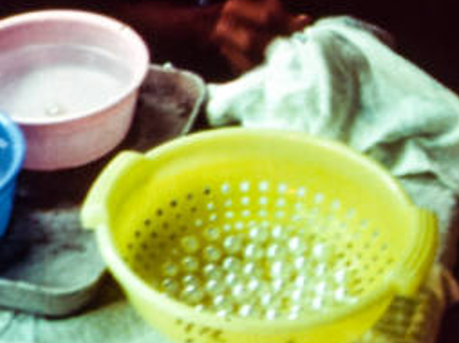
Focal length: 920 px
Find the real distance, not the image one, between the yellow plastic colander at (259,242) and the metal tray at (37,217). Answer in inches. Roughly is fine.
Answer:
7 inches
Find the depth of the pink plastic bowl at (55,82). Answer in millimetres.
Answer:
884 millimetres
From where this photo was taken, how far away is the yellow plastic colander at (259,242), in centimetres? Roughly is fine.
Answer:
73 centimetres
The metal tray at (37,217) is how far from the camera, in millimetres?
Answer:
755 millimetres
